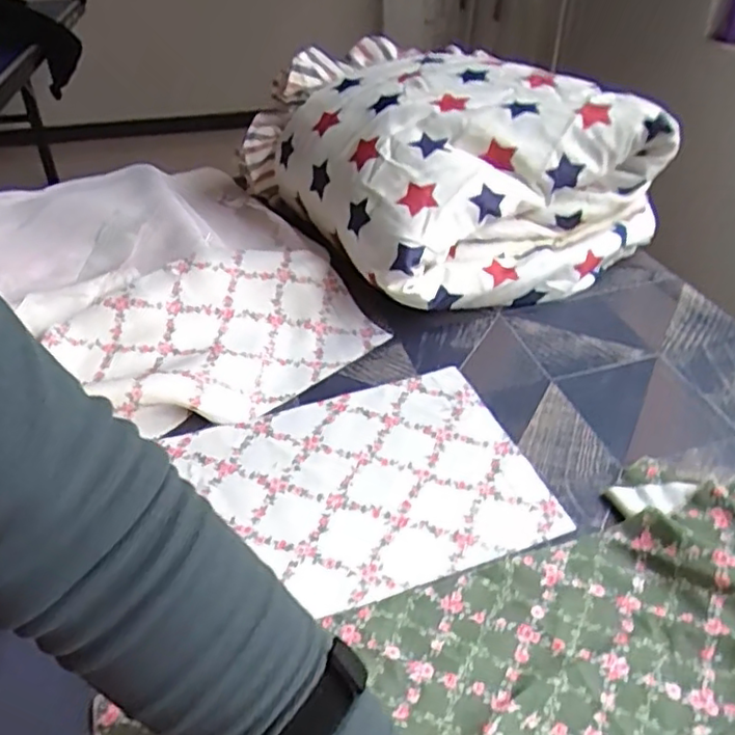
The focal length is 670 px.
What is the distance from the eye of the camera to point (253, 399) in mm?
652

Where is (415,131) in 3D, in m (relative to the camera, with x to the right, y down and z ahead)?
(0.053, -0.258, 0.730)

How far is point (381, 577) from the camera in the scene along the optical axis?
0.492 m

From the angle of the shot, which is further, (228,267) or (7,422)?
(228,267)

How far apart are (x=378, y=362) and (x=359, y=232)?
0.460ft

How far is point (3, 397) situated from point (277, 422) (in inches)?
16.06

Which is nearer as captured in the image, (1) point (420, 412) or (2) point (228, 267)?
(1) point (420, 412)

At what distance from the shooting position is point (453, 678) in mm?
431

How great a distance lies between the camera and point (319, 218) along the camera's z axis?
2.614ft

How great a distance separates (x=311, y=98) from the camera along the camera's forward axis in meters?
0.855

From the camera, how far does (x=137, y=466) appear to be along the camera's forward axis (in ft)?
0.886

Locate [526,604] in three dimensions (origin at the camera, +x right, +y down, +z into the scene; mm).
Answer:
(112, 166, 468)

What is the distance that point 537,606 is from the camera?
1.531 ft

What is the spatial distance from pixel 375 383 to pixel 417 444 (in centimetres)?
9.6

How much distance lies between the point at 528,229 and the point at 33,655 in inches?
24.52

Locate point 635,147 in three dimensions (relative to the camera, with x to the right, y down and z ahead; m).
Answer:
(0.301, -0.247, 0.751)

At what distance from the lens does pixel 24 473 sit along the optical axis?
0.229 m

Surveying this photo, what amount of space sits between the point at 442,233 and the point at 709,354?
30.6 cm

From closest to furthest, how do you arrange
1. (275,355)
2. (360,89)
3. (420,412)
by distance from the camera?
(420,412)
(275,355)
(360,89)

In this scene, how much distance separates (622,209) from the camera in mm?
798

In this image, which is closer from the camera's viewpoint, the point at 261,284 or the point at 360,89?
the point at 261,284

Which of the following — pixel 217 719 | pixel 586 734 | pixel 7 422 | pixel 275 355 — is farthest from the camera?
pixel 275 355

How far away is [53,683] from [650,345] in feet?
2.019
